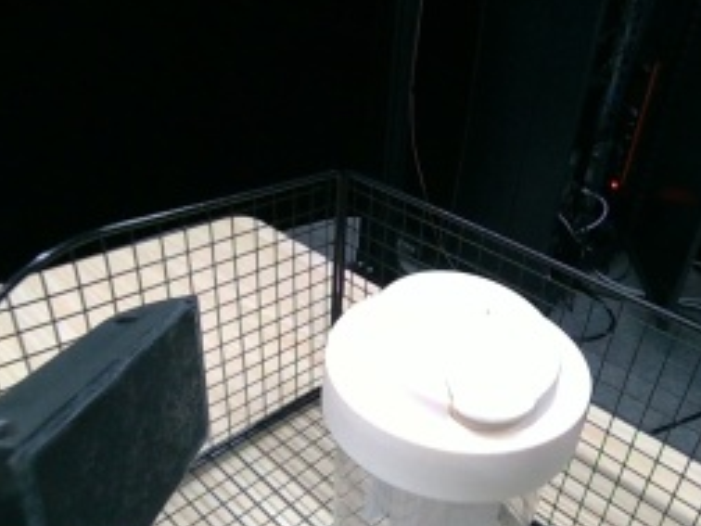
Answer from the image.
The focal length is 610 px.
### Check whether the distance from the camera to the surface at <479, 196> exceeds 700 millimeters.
yep

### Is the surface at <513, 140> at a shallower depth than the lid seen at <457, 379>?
nope

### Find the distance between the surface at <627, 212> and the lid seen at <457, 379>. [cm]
approx. 191.2 centimeters

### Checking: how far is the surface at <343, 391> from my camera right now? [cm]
approx. 17.5 centimeters

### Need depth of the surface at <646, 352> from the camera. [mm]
approx. 1439 millimeters

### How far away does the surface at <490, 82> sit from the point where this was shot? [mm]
approx. 1517 millimeters

